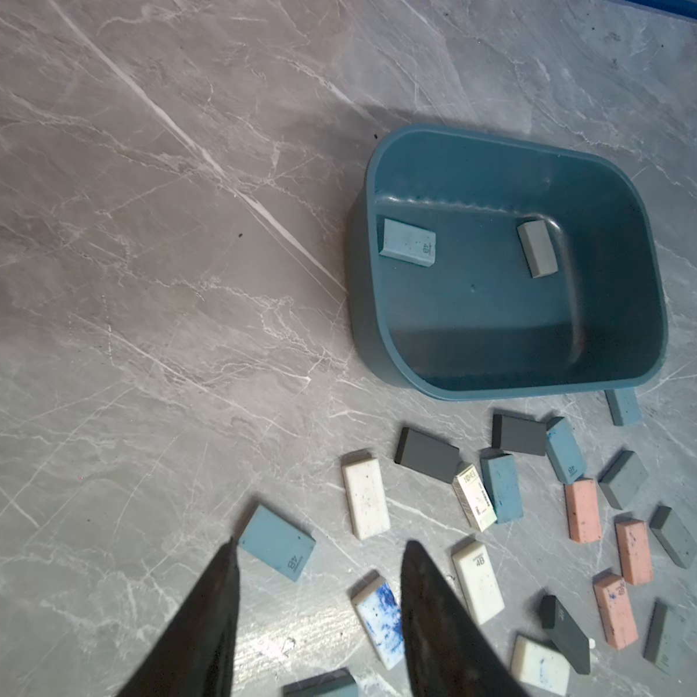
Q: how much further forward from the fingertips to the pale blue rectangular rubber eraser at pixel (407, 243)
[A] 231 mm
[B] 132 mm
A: [A]
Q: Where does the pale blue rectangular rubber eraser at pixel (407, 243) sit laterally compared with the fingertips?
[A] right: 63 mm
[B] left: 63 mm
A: [A]
